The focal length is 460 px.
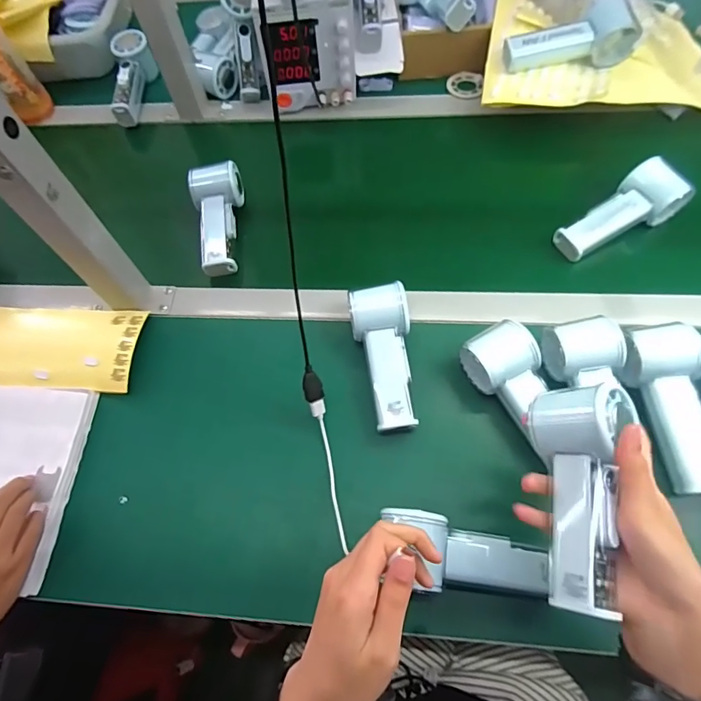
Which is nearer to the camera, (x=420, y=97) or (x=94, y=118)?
(x=420, y=97)

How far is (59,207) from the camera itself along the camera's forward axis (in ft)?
1.288

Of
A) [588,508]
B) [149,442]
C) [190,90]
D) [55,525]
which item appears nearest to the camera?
[588,508]

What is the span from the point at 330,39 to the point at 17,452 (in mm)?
610

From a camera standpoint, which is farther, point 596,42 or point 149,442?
point 596,42

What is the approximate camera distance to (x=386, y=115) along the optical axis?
2.293 ft

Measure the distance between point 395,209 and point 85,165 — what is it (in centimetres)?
58.2

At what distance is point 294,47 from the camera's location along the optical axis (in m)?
0.600

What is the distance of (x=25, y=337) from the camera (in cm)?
64.4

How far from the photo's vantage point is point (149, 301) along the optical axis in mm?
548

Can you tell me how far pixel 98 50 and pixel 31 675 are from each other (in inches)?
32.73

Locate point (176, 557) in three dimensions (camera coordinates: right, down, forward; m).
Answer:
(-0.186, 0.219, 0.490)

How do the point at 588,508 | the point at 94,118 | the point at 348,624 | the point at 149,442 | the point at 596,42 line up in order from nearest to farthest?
1. the point at 348,624
2. the point at 588,508
3. the point at 149,442
4. the point at 596,42
5. the point at 94,118

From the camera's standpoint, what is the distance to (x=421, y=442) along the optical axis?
1.576 feet

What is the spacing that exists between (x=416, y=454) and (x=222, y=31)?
2.377 ft

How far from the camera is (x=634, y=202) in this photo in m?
0.542

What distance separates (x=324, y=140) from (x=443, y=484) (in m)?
0.559

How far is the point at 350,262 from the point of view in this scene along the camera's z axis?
0.887 m

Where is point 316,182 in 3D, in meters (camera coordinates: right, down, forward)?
(-0.058, -0.287, 0.775)

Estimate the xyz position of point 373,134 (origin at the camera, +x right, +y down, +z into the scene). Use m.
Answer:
(0.037, -0.358, 0.751)

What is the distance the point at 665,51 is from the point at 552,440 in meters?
0.682

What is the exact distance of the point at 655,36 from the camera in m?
0.707

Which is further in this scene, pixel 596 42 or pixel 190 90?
pixel 190 90
